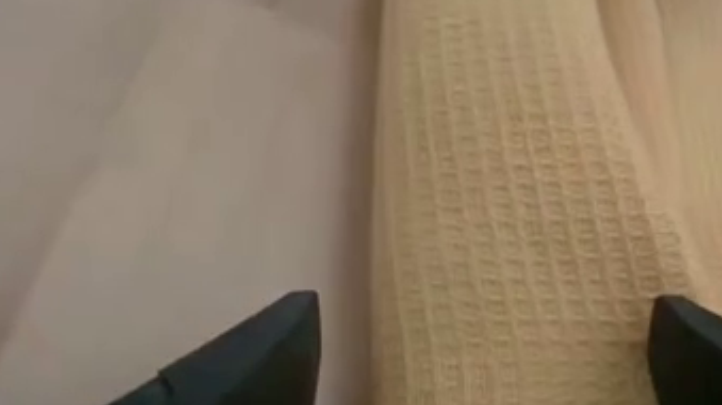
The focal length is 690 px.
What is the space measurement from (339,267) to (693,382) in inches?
2.71

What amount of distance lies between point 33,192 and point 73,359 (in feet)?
0.101

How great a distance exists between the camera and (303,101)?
0.152 metres

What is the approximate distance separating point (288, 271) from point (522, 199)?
0.154 feet

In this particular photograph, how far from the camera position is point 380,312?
12.2 centimetres

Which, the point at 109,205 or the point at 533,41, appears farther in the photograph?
the point at 533,41

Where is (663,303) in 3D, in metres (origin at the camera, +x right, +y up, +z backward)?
(0.045, -0.015, -0.099)

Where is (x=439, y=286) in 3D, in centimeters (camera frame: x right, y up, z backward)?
(1.4, -1.5, -12.1)

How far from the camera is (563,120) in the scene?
14.1cm

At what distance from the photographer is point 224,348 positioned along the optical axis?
8.3 centimetres

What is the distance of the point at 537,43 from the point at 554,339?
0.238ft

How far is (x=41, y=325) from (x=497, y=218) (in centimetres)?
8.0

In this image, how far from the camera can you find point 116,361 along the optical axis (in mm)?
115

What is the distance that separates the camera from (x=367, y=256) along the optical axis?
0.454ft

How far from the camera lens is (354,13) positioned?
169 mm

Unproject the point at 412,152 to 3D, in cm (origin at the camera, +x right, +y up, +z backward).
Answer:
(1.1, 1.0, -13.8)

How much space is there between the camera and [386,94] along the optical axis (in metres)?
0.149

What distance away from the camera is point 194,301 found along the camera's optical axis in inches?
4.88

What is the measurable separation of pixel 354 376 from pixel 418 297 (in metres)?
0.019

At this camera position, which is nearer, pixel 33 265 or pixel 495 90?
pixel 33 265

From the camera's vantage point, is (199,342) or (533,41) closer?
(199,342)
